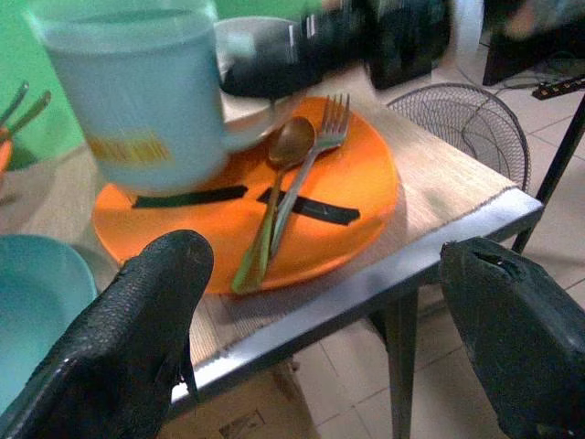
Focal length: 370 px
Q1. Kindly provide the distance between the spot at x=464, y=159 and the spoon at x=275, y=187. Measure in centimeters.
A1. Best guess: 14.5 centimeters.

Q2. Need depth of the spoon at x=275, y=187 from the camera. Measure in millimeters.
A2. Somewhere near 277 millimeters.

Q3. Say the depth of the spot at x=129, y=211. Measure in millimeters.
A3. I'd estimate 279 millimeters.

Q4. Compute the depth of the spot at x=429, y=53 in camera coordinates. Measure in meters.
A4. Looks like 0.152 meters.

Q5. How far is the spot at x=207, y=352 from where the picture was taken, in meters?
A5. Estimated at 0.204 meters.

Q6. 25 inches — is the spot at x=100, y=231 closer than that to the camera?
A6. Yes

